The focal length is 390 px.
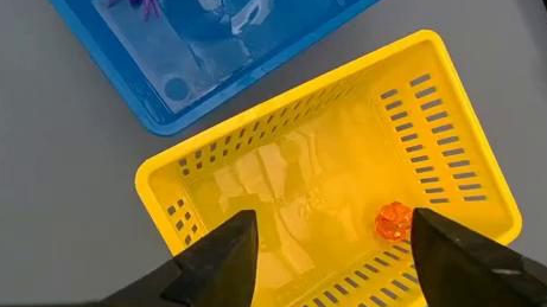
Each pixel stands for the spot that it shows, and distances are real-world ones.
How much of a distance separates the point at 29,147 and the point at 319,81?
140 mm

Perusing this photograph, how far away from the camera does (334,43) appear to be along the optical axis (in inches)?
9.13

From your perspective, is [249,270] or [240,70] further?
[240,70]

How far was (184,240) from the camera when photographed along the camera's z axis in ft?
0.509

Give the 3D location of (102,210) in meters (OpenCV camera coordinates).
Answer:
(-0.084, 0.028, 0.193)

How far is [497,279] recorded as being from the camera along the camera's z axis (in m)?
0.064

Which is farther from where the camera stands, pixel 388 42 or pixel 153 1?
pixel 388 42

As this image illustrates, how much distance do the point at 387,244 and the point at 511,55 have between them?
0.163 meters

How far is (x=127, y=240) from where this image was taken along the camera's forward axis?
19.5cm

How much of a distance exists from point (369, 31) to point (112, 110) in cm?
15.5

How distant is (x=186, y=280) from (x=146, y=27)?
0.171m

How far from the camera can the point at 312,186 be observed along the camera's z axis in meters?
0.219

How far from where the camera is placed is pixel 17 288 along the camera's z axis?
0.182 meters

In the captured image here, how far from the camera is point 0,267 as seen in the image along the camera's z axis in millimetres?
181

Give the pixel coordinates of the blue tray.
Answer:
(274, 44)

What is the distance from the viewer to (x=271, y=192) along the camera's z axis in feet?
0.699

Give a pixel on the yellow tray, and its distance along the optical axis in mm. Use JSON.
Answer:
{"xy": [274, 151], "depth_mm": 215}

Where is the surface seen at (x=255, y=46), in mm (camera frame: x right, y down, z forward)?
(-9, -59, 217)

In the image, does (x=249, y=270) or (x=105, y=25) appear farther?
(x=105, y=25)
